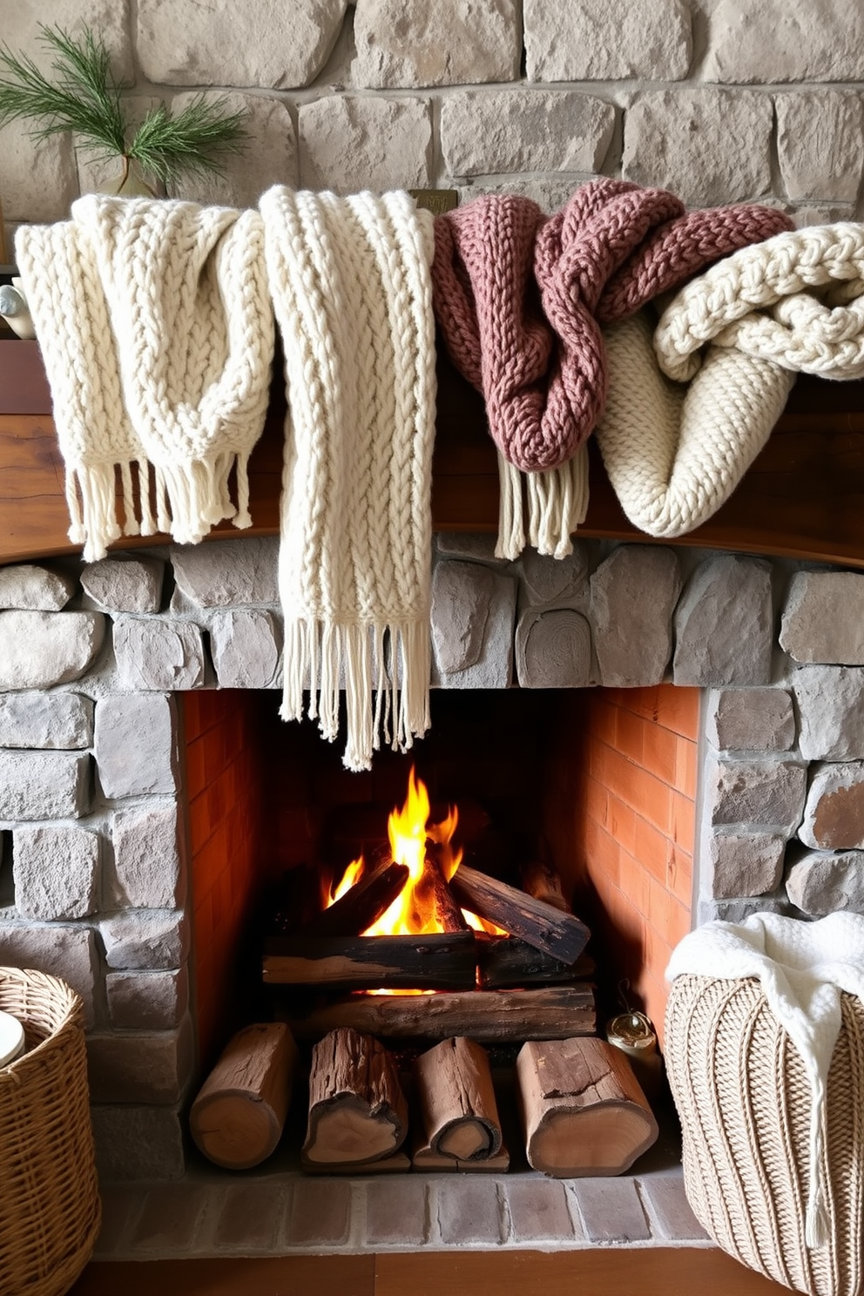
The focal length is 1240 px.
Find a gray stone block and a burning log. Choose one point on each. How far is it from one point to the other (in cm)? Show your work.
Gray stone block: pixel (525, 131), depth: about 187.8 cm
Burning log: pixel (456, 1014), depth: about 205.5 cm
Difference across the image: about 139.0 cm
Depth difference = 205.5 - 187.8 = 17.7 cm
Total distance = sqrt(difference across the image^2 + depth difference^2) = sqrt(139.0^2 + 17.7^2) = 140.1 cm
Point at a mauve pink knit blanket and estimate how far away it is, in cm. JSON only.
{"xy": [563, 298], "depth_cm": 152.3}
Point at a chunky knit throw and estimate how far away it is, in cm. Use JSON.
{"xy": [354, 460], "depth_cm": 157.3}
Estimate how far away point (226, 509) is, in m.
1.58
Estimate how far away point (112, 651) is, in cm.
177.5
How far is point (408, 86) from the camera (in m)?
1.87
